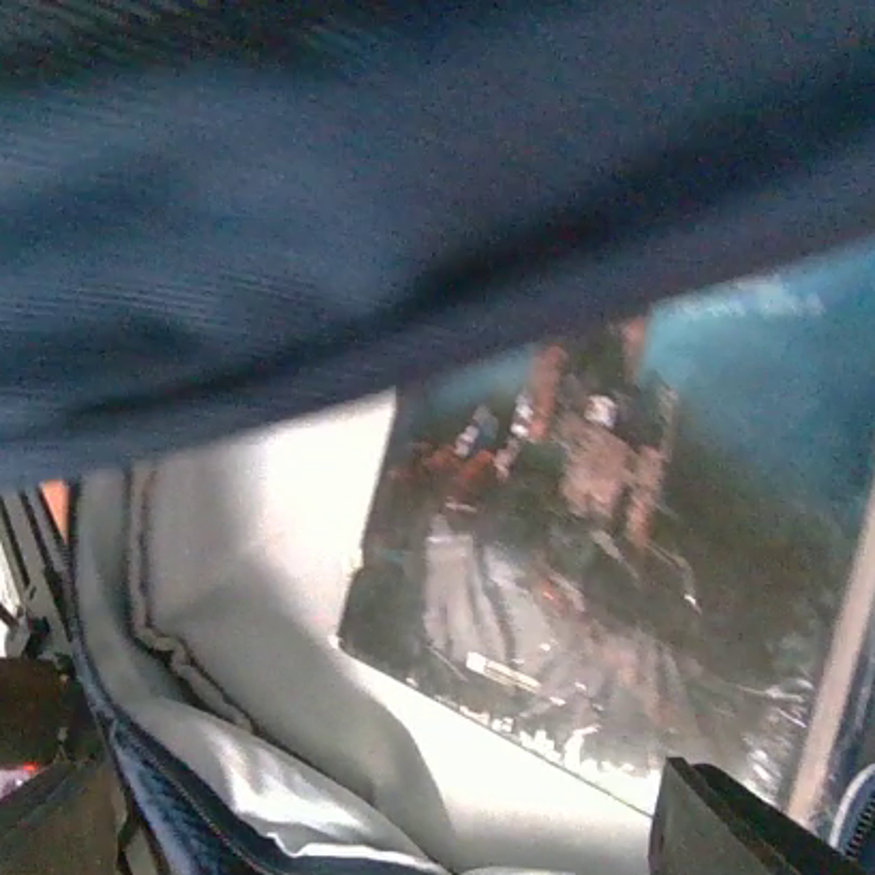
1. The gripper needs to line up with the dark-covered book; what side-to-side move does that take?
6 centimetres to the right
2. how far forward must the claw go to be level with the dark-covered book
10 centimetres
